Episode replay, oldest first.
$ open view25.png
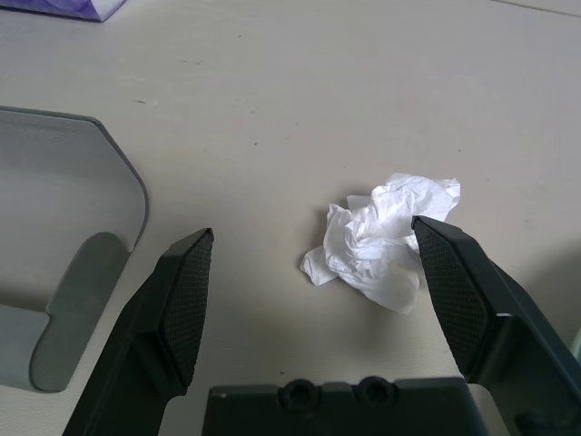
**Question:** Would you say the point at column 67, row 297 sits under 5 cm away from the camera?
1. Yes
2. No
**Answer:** 2

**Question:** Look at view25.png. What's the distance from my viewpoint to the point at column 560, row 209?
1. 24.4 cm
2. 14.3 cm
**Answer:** 2

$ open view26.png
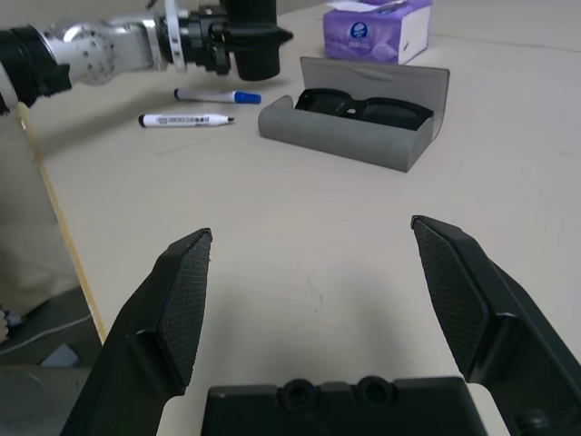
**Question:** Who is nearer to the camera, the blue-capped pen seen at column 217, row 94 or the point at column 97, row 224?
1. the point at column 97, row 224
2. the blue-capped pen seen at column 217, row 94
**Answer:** 1

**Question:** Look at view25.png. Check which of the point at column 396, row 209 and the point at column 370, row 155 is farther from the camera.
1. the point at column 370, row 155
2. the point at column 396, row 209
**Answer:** 1

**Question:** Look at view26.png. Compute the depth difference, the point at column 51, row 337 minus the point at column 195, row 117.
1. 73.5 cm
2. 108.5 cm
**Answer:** 1

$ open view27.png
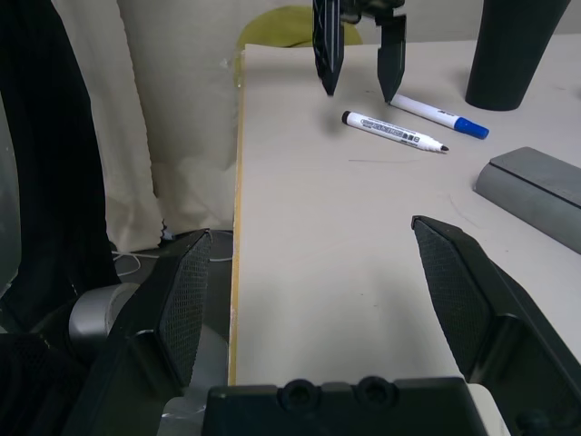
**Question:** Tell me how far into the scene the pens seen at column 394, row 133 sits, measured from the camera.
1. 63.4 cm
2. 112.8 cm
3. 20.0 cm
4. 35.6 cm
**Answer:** 4

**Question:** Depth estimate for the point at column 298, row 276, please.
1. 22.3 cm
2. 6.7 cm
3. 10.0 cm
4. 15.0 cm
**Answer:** 1

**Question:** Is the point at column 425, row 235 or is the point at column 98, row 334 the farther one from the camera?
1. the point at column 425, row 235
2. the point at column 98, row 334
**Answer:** 2

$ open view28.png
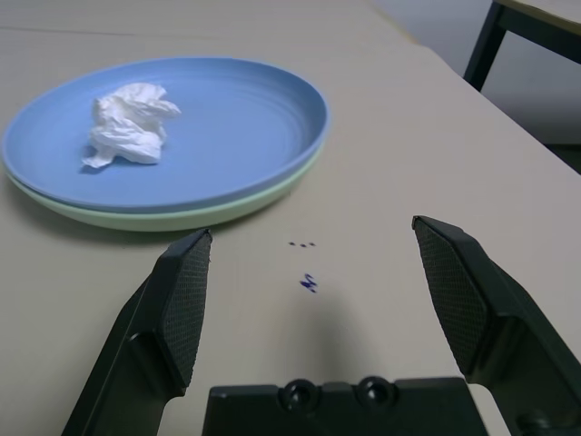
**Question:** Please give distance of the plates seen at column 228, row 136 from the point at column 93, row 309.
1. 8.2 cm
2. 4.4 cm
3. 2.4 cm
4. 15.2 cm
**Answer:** 4

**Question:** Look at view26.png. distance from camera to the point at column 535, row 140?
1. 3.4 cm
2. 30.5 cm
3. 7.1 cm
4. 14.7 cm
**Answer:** 2

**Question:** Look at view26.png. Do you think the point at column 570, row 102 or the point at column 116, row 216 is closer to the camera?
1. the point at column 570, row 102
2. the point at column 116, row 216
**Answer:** 2

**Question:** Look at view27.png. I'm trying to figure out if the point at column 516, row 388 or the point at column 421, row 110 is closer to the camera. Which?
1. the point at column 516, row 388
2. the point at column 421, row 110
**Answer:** 1

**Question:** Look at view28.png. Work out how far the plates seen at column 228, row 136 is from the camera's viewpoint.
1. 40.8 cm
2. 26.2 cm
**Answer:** 2

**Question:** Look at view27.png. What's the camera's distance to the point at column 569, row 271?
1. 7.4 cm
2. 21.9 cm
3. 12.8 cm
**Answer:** 2

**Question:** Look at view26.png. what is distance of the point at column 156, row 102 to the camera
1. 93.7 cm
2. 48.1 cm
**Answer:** 2

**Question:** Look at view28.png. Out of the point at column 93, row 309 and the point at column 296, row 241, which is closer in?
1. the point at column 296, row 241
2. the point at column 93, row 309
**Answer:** 2

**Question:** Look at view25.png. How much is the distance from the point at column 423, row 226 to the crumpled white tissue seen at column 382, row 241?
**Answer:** 1.5 cm

